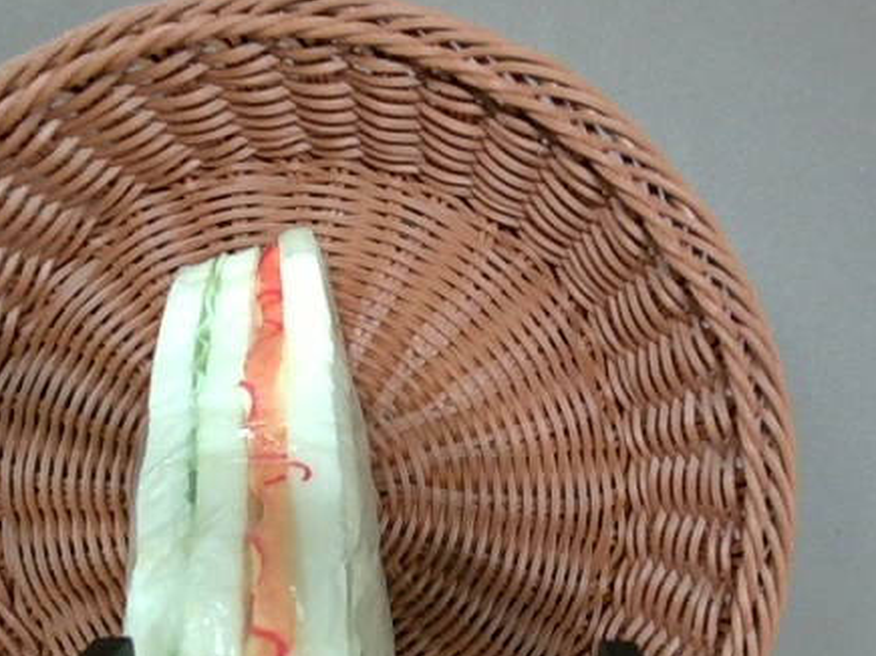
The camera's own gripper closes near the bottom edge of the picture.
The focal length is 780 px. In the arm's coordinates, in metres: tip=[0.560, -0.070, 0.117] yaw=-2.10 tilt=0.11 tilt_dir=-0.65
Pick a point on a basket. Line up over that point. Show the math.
Basket: at (566, 363)
Going straight down, the gripper lands at: (376, 629)
Error right in the picture ≈ 0.060 m
Error up in the picture ≈ 0.060 m
Picture right, in the arm's axes = (cos(yaw), sin(yaw)) = (cos(-2.10), sin(-2.10)) = (-0.505, -0.863)
Picture up, in the arm's axes = (-sin(yaw), cos(yaw)) = (0.863, -0.505)
Move = error right × picture right + error up × picture up = 0.060 × (-0.505, -0.863) + 0.060 × (0.863, -0.505) = (0.021, -0.082) m
Target = tip + move = (0.560, -0.070) + (0.021, -0.082) = (0.581, -0.152) m
Length of the move = √(0.021² + (-0.082)²) = 0.085 m
Lined up before the move (within 0.02 m)? 0.085 ≥ 0.02, so no
